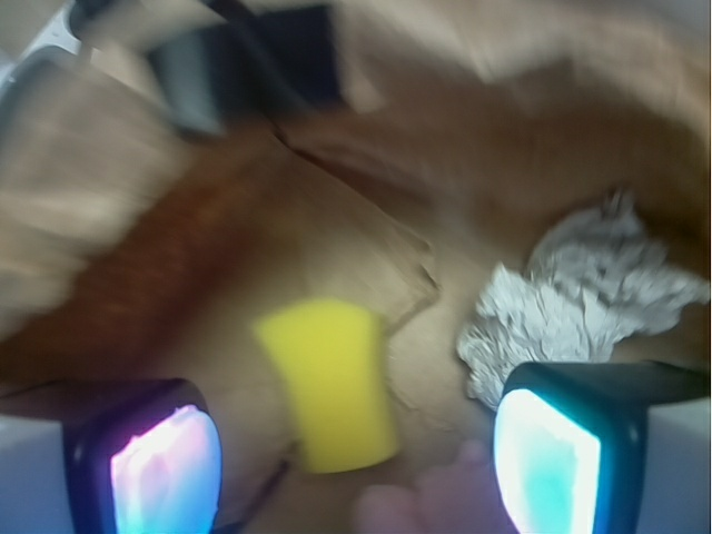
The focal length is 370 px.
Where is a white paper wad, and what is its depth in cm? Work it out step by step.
Location: (579, 292)
Opposite edges: (459, 356), (665, 248)
Apparent size = √((665 - 459)² + (356 - 248)²) = 233 px
Real size ≈ 7.5 cm
Depth = focal length × real size / apparent size = 370 × 7.5 / 233 = 11.9 cm
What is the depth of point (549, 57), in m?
0.06
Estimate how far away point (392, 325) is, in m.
0.15
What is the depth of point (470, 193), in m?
0.15
